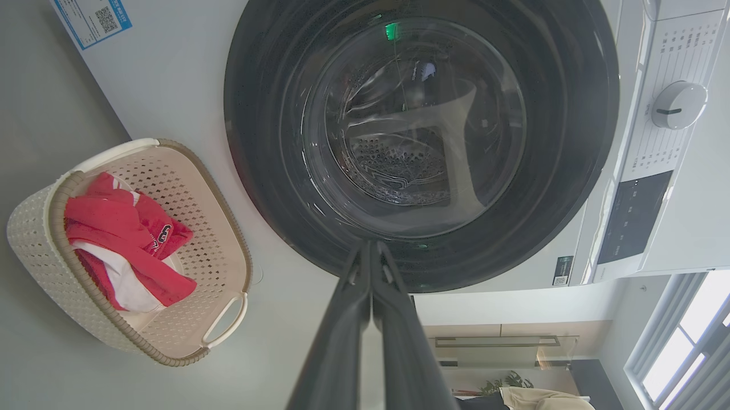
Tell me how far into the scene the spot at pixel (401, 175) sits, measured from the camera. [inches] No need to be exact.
17 inches
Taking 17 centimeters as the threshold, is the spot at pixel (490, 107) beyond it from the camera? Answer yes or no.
yes
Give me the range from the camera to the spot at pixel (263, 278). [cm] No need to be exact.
53 centimeters
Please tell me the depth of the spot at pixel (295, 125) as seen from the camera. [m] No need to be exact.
0.36 meters
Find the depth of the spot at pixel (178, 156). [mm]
376 millimeters
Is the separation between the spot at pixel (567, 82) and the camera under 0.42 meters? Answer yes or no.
yes
